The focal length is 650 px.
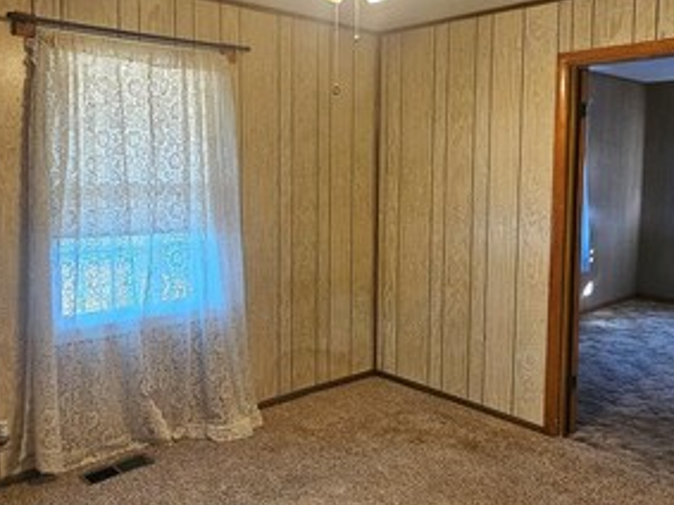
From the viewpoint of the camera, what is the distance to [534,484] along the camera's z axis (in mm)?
2992

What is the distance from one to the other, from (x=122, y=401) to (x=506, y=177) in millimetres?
2311

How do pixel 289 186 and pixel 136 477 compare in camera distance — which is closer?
pixel 136 477

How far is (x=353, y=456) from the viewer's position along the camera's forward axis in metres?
3.23

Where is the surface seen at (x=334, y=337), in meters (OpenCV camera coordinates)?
(-0.03, 0.52, 4.16)

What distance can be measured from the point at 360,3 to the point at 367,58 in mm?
695

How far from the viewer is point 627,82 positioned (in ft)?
22.6

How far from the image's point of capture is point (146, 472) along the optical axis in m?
3.00

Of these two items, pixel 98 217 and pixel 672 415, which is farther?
pixel 672 415

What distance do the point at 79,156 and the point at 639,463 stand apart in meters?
2.99

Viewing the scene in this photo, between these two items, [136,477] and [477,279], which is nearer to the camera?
[136,477]

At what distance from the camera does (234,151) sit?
335 centimetres

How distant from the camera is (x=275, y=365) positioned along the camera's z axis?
385 cm

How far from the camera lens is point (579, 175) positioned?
3.37 m

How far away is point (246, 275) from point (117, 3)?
1556 millimetres

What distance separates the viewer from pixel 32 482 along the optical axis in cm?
290

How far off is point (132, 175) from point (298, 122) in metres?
1.11

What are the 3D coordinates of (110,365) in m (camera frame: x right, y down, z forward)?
(-1.09, 0.53, 3.10)

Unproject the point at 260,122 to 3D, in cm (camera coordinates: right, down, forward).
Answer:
(-43, -74, 356)

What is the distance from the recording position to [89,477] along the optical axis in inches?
116

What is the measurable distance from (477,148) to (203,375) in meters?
1.96
